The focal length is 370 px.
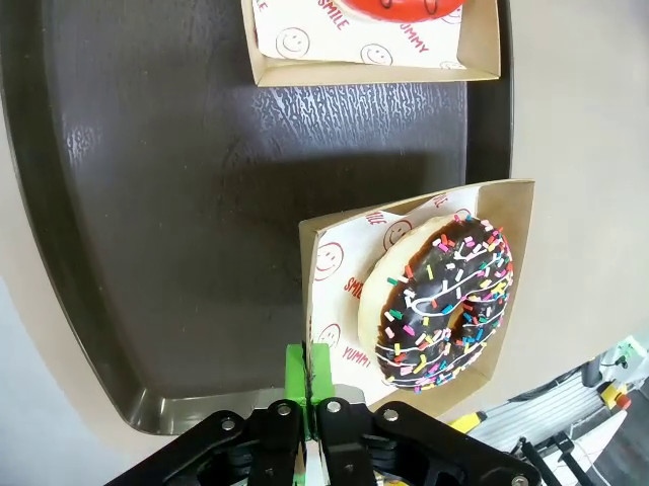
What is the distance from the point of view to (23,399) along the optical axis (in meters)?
0.232

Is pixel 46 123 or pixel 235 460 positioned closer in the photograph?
pixel 235 460

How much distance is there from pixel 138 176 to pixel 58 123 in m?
0.062

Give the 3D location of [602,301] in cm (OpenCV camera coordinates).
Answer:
(32.2, 6.2, 33.5)

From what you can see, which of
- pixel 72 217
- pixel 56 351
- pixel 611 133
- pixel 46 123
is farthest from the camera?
pixel 611 133

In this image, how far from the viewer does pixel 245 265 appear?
0.223m

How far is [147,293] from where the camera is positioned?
0.217m

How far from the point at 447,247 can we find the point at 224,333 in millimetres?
162

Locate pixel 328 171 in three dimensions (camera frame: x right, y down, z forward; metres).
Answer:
(0.002, -0.044, 0.209)

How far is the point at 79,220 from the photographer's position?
0.618 ft

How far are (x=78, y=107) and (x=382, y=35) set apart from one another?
6.89 inches

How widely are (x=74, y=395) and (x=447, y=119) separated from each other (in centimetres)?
35.2

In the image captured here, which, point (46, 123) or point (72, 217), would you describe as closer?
point (46, 123)

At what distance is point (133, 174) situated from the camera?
186mm

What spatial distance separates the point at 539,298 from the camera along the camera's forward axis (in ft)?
0.983

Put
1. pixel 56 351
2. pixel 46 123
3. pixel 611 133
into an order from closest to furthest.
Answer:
pixel 46 123
pixel 56 351
pixel 611 133

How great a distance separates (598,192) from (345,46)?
0.263 metres

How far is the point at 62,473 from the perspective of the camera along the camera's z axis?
10.97 inches

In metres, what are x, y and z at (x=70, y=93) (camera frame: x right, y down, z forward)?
(-0.142, -0.087, 0.158)

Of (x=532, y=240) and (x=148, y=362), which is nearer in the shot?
(x=148, y=362)

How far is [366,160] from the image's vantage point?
21.0 cm

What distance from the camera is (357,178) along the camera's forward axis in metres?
0.214

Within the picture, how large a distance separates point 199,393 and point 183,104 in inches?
8.19
